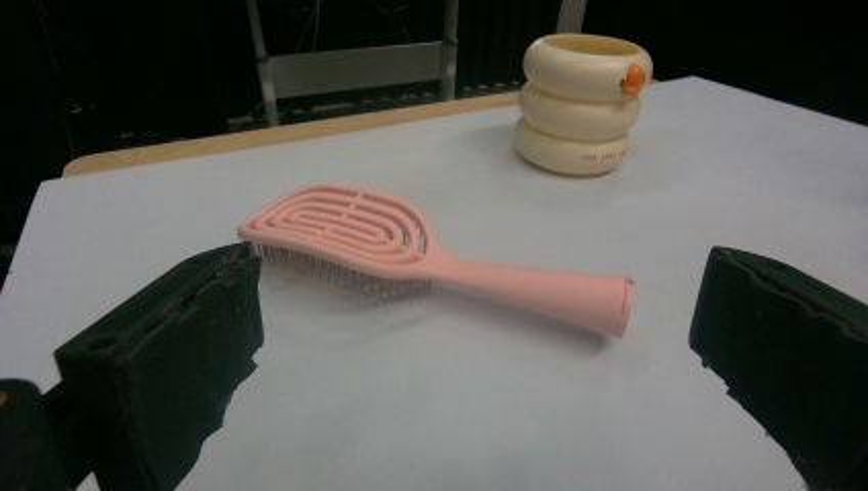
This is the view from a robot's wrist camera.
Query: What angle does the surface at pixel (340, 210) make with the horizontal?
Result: Approximately 5°.
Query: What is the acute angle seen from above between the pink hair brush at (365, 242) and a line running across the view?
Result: Approximately 21°.
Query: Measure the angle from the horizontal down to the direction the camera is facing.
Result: Approximately 36°.
